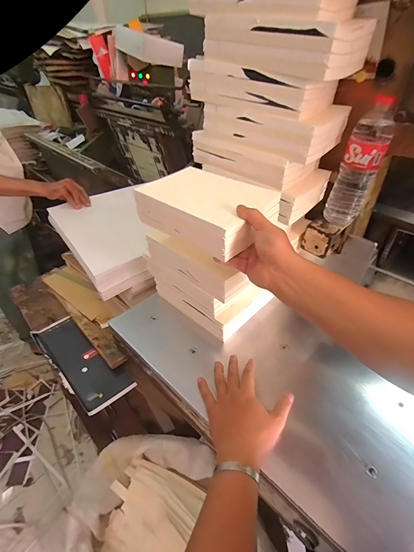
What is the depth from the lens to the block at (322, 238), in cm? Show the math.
Edge pixels: (329, 223), (310, 253)
Actual span across the view ≈ 7.7 cm
Apparent span = √((329 - 310)² + (253 - 223)²) = 36 px
Focal length ≈ 280 px
Depth = focal length × actual span / apparent span = 280 × 7.7 / 36 = 59.9 cm
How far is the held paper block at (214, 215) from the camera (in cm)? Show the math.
Edge pixels: (143, 184), (274, 222)
Actual span across the view ≈ 24.6 cm
Apparent span = √((274 - 143)² + (222 - 184)²) = 136 px
Depth = focal length × actual span / apparent span = 280 × 24.6 / 136 = 50.6 cm
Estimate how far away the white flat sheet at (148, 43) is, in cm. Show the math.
Edge pixels: (114, 38), (183, 59)
Actual span across the view ≈ 35.3 cm
Apparent span = √((183 - 114)² + (59 - 38)²) = 72 px
Depth = focal length × actual span / apparent span = 280 × 35.3 / 72 = 137.3 cm
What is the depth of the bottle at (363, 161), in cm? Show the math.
Edge pixels: (387, 95), (335, 227)
Actual span across the view ≈ 27.1 cm
Apparent span = √((387 - 335)² + (227 - 95)²) = 142 px
Depth = focal length × actual span / apparent span = 280 × 27.1 / 142 = 53.4 cm
